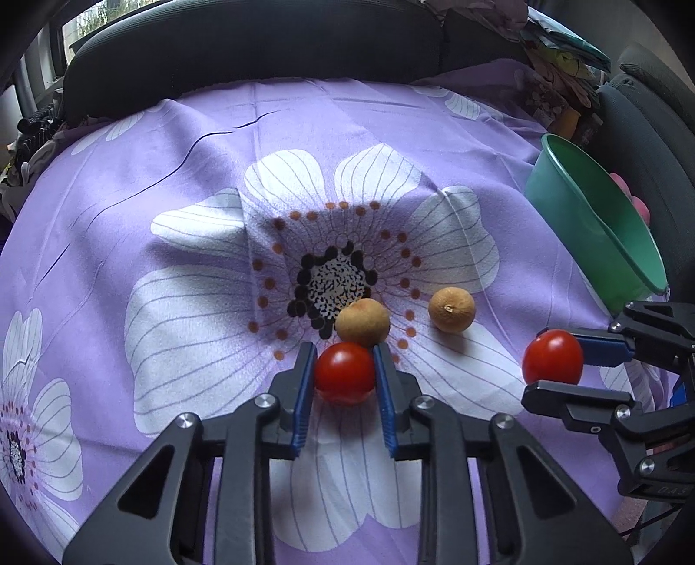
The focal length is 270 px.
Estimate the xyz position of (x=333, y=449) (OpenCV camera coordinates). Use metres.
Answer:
(-0.007, 0.076, 0.106)

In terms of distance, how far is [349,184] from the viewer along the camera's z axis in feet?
0.517

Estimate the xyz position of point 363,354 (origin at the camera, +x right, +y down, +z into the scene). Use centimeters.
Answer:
(0.6, 2.9, 10.8)

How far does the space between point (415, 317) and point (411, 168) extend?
0.106 metres

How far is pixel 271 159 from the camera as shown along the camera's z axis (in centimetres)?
17.7

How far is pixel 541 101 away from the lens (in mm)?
366

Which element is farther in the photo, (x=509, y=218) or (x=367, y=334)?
(x=509, y=218)

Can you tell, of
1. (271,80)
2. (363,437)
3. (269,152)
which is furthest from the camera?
(271,80)

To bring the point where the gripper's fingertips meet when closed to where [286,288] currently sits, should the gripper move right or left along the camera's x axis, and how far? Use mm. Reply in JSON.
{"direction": "left", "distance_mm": 30}

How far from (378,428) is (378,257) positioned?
9.1 cm

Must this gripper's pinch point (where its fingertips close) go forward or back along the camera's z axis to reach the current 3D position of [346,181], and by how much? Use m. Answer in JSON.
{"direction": "forward", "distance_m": 0.030}

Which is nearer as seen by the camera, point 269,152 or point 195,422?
point 195,422

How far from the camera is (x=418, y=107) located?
0.300m

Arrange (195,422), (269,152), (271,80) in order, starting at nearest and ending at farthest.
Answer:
(195,422) → (269,152) → (271,80)

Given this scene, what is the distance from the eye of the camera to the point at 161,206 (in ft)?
0.492

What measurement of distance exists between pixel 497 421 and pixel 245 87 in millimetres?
434

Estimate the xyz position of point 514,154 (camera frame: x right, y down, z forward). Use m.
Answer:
(0.219, -0.171, 0.270)

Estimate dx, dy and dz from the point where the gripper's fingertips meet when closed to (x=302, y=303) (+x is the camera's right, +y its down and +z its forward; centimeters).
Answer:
(-2.3, -2.5, 0.2)

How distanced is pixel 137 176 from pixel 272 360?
0.697 feet

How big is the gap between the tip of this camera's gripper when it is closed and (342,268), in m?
0.044

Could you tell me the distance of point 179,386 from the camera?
90 mm

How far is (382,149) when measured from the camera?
19.3cm

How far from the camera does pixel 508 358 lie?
141 mm

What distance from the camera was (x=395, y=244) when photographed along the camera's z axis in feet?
0.492

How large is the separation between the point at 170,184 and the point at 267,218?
0.122 m

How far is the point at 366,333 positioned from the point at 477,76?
0.575 metres

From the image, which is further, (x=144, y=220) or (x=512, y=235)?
(x=512, y=235)
